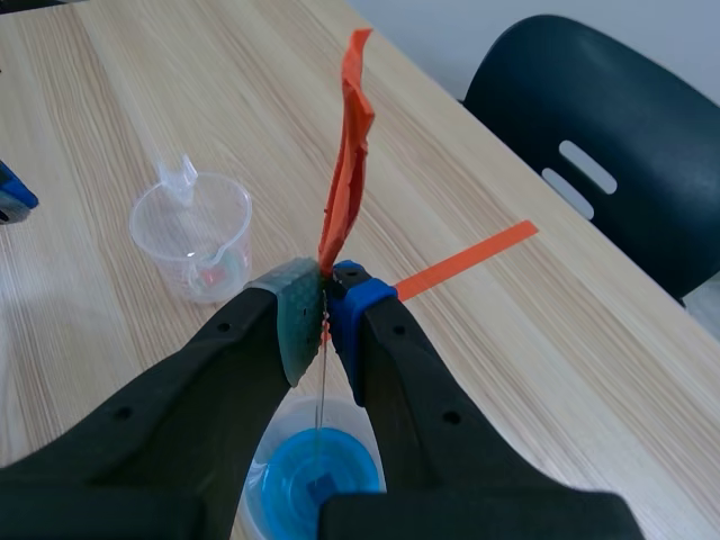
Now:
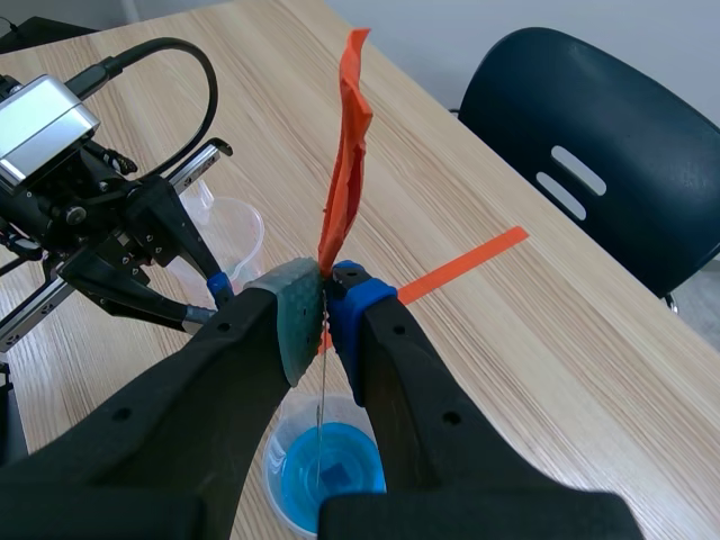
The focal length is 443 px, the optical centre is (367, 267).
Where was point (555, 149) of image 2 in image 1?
[563, 144]
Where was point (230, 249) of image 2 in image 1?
[214, 232]
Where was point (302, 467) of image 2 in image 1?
[285, 477]
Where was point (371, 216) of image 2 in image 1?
[371, 205]
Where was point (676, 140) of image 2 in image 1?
[695, 136]
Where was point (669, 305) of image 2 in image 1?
[685, 310]
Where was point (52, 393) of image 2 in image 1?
[5, 385]
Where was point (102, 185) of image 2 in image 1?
moved
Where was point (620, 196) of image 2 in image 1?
[631, 195]
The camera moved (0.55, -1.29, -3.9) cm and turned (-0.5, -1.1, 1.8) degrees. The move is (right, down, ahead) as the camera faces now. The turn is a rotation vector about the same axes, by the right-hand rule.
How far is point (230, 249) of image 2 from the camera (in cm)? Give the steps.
Same point in image 1: (214, 232)
Lens distortion: small
With the camera's turn undone = (214, 232) rotated by (0.5, 1.1, -1.8) degrees = (222, 233)
Parallax in y = 233 - 249 = -16 px
Pixels from centre = 233 - 267 = -34 px
Depth = (focal length · move down - pixels from centre · move ahead) / parallax = (443 · (-1.29) - (-34) · (-3.9)) / (-16) = (-571.47 - 132.6) / (-16) = -704.07 / (-16) = 44.0 cm
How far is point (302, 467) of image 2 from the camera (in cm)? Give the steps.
Same point in image 1: (285, 477)
Lens distortion: small
With the camera's turn undone = (285, 477) rotated by (0.5, 1.1, -1.8) degrees = (301, 474)
Parallax in y = 474 - 467 = 7 px, too small to triangulate
Depth ≈ 35.5 cm
